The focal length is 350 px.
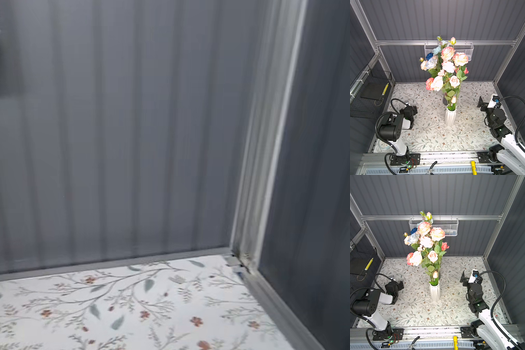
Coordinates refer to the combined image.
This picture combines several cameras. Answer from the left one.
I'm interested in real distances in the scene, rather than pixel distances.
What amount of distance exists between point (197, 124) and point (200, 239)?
8.07 inches

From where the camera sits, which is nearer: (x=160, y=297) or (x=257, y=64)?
(x=160, y=297)

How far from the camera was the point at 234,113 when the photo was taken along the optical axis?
600 mm

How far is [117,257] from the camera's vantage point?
624mm

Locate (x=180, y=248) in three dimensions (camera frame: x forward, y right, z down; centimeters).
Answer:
(66.1, 0.6, 12.9)

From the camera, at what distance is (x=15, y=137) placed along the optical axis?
0.49 metres

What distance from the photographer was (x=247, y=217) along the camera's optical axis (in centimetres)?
65.7

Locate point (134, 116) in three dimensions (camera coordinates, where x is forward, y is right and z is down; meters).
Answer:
(0.543, -0.065, -0.082)

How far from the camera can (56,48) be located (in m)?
0.47

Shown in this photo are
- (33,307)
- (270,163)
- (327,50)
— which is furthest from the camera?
(270,163)

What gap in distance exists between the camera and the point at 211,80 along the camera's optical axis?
22.27 inches

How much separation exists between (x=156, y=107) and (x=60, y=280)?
0.30m

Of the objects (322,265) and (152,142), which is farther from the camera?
(152,142)

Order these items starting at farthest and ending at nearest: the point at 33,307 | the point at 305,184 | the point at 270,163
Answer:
the point at 270,163, the point at 305,184, the point at 33,307

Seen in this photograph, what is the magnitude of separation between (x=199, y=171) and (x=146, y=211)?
0.11 m

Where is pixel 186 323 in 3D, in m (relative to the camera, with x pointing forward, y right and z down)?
(0.481, 0.014, 0.191)

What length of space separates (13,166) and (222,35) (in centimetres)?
35.4

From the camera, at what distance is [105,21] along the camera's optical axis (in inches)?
18.98

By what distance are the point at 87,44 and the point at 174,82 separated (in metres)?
0.14

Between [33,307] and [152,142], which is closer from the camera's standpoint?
[33,307]

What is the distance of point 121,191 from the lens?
58.1 cm

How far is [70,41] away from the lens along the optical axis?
0.47 metres

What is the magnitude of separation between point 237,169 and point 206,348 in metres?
0.29
